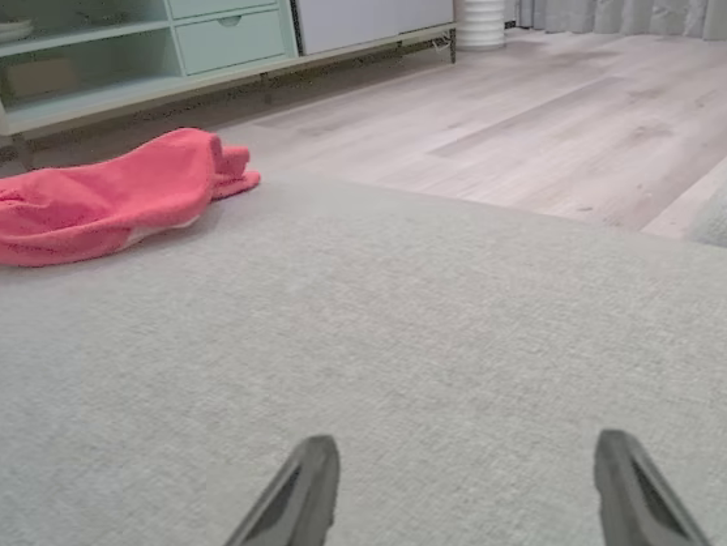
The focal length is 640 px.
How far is the point at (298, 301) beyond the point at (413, 345) as seen from the camera, in inches?
Answer: about 2.1 in
how far away is the point at (364, 21) from the camera in this shot
Answer in inches.
Answer: about 106.2 in
What's the distance to the point at (625, 62) from the camera position, in inches?
Answer: about 116.8 in
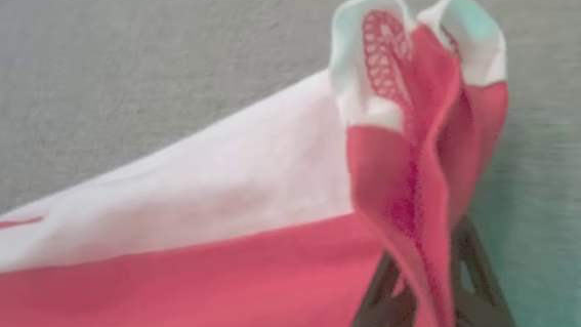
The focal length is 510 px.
How far is the point at (178, 44) beyond the point at (513, 164) as seen from the camera, in inches?
Answer: about 3.4 in
how far away is the point at (222, 69) from the camera in this shot
Answer in inches.
Answer: about 7.0 in
What's the distance to the point at (527, 134) from the camera position, in inches?
Answer: about 4.4 in
